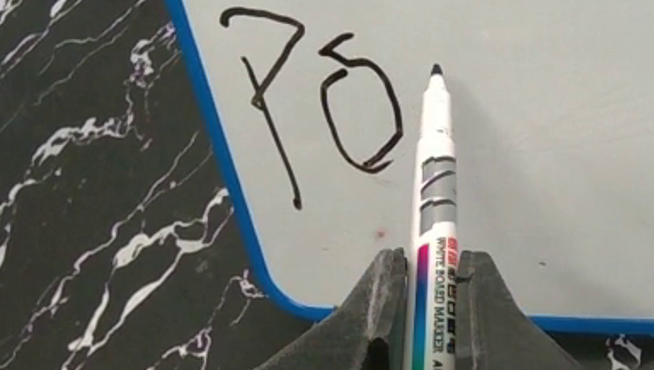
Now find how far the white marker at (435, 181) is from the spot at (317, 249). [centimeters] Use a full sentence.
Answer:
The spot at (317, 249) and the white marker at (435, 181) sit about 11.6 centimeters from each other.
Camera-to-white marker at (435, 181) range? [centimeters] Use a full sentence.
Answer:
Measured from the camera, the white marker at (435, 181) is 16.3 centimeters away.
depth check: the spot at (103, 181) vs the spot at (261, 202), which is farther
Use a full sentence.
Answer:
Measured from the camera, the farther of the spot at (103, 181) and the spot at (261, 202) is the spot at (103, 181).
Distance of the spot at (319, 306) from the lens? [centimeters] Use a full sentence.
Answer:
In camera coordinates, the spot at (319, 306) has a depth of 28.4 centimeters.
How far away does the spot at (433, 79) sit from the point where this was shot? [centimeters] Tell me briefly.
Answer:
The spot at (433, 79) is at a depth of 20.0 centimeters.
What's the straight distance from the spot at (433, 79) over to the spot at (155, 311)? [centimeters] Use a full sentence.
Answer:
The spot at (433, 79) and the spot at (155, 311) are 21.1 centimeters apart.
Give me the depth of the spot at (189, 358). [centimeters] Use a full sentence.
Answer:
Along the camera's viewing axis, the spot at (189, 358) is 33.8 centimeters out.
